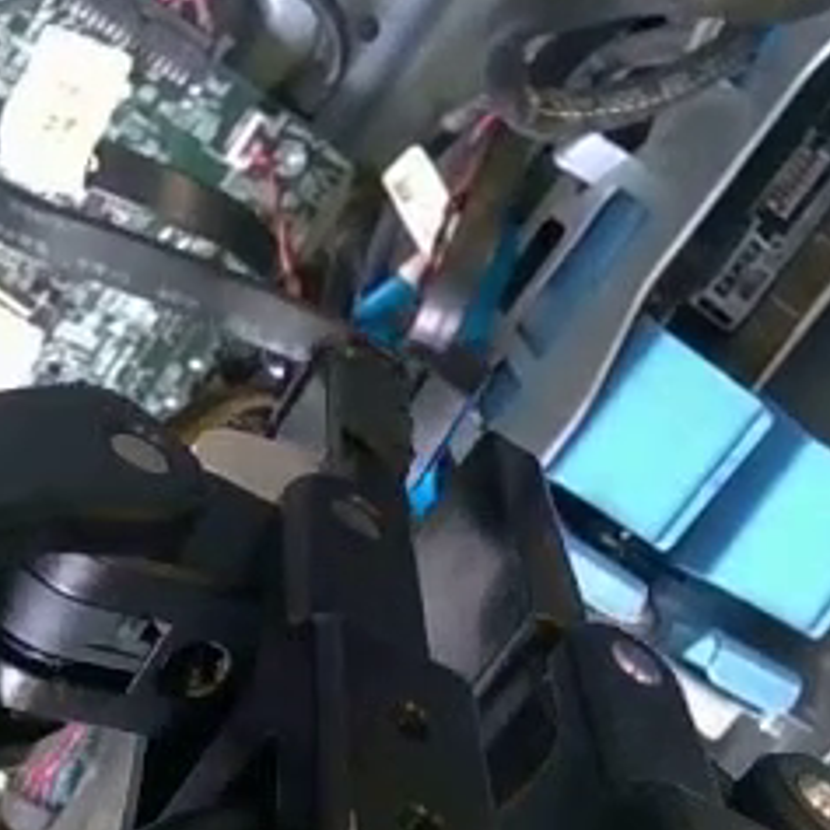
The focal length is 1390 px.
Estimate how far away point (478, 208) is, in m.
0.22
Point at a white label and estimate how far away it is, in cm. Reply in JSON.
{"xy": [75, 82], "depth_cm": 18.8}
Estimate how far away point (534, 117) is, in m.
0.18
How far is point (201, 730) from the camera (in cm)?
11.0
